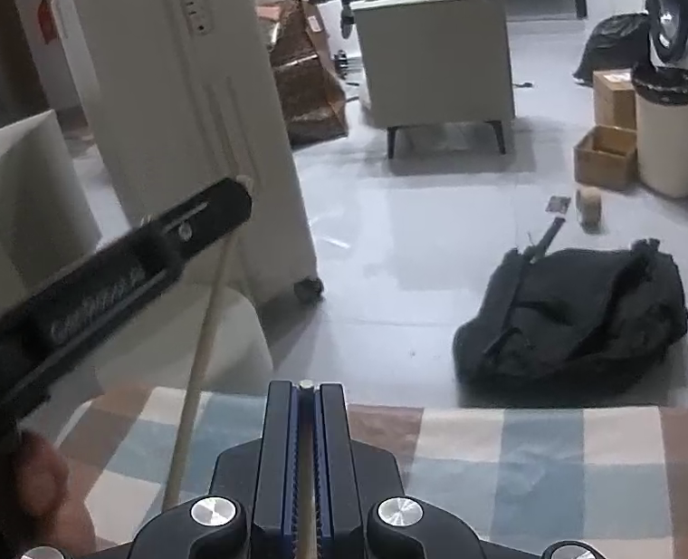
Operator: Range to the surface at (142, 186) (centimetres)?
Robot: The depth is 88.3cm.
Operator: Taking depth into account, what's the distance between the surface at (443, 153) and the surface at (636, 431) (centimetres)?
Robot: About 139.9cm apart.
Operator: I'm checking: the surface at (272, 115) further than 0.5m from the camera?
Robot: Yes
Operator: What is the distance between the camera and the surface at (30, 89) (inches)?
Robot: About 130.5in from the camera.
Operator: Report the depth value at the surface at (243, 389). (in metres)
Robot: 0.823m from the camera.
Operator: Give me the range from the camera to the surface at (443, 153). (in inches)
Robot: Looks like 66.0in.
